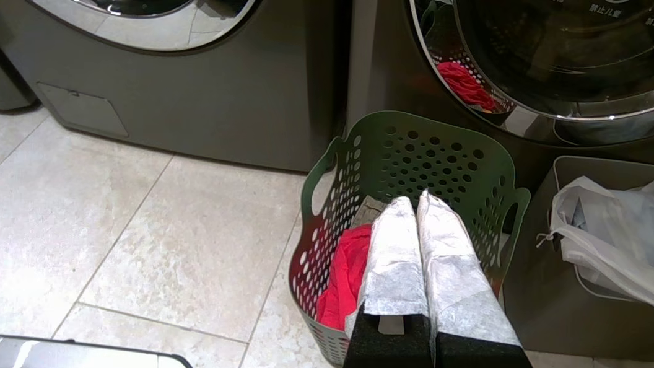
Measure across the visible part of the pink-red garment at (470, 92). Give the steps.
Real size ≈ 10.6 cm
Endpoints: (444, 62), (486, 110)
Size in pixels = √((486 − 444)² + (110 − 62)²) = 64 px
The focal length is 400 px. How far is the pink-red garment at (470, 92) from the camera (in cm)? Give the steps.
Distance = focal length × real size ÷ size in pixels = 400 × 10.6 ÷ 64 = 66.2 cm
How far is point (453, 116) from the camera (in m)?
0.70
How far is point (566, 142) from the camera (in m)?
0.68
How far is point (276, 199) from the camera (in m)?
0.92
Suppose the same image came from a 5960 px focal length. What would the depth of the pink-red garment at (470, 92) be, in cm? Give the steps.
Distance = focal length × real size ÷ size in pixels = 5960 × 10.6 ÷ 64 = 987.1 cm
